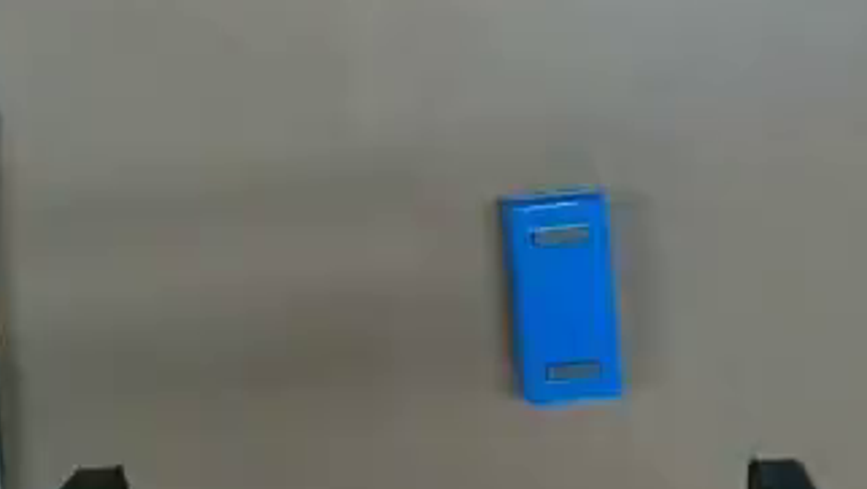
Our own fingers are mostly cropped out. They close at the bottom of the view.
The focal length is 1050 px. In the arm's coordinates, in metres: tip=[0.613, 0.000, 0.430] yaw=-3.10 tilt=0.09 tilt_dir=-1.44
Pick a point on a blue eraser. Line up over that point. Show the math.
Blue eraser: at (560, 230)
Going straight down, the gripper lands at: (499, 182)
Gap right in the image ≈ 0.032 m
Gap up in the image ≈ -0.022 m
Image right, in the arm's axes = (cos(yaw), sin(yaw)) = (cos(-3.10), sin(-3.10)) = (-0.999, -0.042)
Image up, in the arm's axes = (-sin(yaw), cos(yaw)) = (0.042, -0.999)
Move = gap right × image right + gap up × image up = 0.032 × (-0.999, -0.042) + (-0.022) × (0.042, -0.999) = (-0.033, 0.021) m
New position = tip + move = (0.613, 0.000) + (-0.033, 0.021) = (0.580, 0.021) m
Length of the move = √((-0.033)² + 0.021²) = 0.039 m
Lined up before the move (within 0.02 m)? 0.039 ≥ 0.02, so no
